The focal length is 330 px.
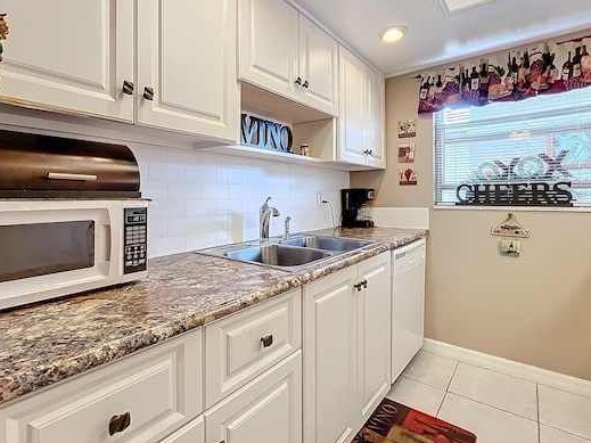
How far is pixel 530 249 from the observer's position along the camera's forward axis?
229 cm

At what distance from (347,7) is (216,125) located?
3.39 feet

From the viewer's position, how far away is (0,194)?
73cm

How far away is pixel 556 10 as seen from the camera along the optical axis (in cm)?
184

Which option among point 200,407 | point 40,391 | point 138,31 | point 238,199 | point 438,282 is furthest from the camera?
point 438,282

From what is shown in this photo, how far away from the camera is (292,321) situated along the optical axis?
1159mm

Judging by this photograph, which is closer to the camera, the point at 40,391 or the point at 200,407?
the point at 40,391

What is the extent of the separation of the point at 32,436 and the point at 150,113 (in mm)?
896

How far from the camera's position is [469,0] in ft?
5.68

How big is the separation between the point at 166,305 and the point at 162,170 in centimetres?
80

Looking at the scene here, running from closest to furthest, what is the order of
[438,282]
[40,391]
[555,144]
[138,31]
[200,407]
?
[40,391]
[200,407]
[138,31]
[555,144]
[438,282]

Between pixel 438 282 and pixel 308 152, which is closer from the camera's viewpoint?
pixel 308 152

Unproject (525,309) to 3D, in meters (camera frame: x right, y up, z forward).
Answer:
(1.54, -0.58, 2.33)

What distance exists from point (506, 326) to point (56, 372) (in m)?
2.66

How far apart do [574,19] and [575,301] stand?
5.50ft

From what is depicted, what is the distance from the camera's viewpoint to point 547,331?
2.27m

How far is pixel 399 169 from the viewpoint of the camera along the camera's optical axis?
9.00 feet

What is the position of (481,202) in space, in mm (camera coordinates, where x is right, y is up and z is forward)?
(1329, 145, 2443)

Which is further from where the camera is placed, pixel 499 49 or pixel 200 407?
pixel 499 49

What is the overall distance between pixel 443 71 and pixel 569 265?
5.13 ft

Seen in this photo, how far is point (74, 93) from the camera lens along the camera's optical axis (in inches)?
34.7

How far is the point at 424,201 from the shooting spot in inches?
104

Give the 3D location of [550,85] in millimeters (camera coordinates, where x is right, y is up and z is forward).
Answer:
(1587, 852, 2120)
